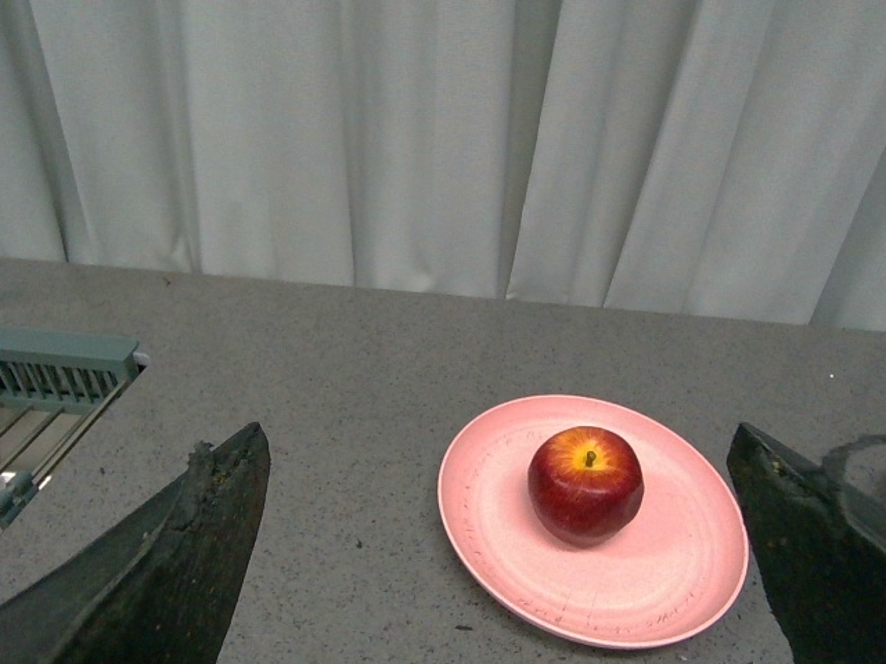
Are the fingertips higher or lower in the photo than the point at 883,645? Higher.
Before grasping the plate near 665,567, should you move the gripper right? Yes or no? Yes.
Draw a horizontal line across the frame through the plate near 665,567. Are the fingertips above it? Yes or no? Yes.
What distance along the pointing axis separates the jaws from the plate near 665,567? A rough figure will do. 7in.
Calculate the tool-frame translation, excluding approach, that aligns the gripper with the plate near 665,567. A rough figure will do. Right: 6in and down: 11in.
